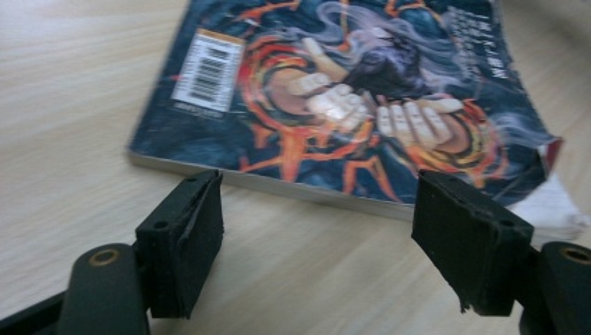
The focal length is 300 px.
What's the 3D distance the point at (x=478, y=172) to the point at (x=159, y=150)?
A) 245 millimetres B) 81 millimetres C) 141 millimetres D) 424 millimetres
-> C
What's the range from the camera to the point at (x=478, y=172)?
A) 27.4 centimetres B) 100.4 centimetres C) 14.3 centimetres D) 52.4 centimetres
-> C
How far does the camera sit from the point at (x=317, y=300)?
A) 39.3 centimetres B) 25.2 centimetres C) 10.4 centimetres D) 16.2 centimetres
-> C
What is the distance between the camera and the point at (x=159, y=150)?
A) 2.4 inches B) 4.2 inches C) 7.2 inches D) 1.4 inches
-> B
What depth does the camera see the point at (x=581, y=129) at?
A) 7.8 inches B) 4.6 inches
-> A
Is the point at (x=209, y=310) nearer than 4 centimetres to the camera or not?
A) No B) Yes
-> A
